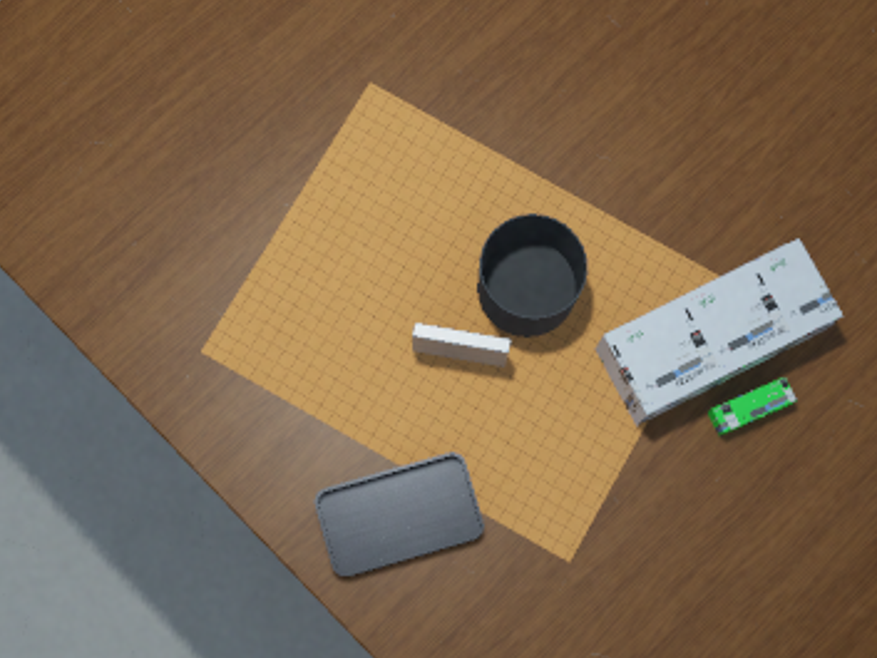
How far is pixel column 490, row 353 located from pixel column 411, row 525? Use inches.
roughly 6.2 inches
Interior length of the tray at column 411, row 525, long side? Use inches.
roughly 4.9 inches
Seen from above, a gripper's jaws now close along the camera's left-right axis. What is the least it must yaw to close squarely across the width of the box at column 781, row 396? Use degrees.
roughly 63 deg
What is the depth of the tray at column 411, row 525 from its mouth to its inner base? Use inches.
roughly 0.3 inches
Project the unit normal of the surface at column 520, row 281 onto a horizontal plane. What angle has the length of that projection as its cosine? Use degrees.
roughly 90 deg
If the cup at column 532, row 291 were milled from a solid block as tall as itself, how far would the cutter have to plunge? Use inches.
roughly 2.3 inches
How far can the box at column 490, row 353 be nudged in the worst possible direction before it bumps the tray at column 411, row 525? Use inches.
roughly 3.2 inches
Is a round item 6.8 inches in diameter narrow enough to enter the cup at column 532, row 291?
no
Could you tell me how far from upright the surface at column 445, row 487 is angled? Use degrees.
roughly 90 deg
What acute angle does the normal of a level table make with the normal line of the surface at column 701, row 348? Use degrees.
roughly 0 deg
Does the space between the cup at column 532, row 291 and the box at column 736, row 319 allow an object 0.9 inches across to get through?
yes
